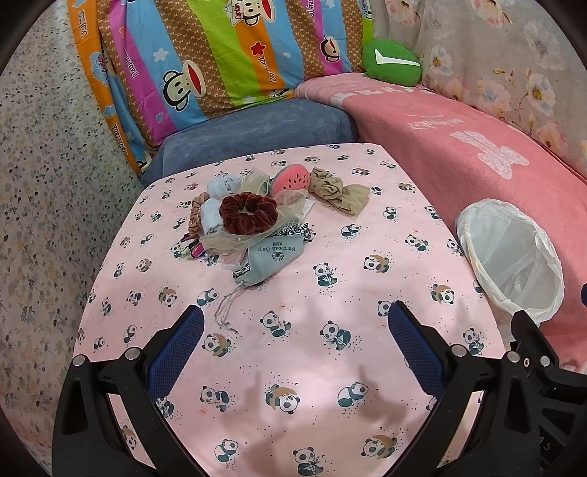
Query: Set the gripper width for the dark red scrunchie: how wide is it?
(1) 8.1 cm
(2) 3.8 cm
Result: 1
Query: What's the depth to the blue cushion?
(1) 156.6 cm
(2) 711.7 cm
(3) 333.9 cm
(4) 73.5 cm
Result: 4
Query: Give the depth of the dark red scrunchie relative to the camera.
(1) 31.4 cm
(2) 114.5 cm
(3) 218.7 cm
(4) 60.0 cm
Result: 1
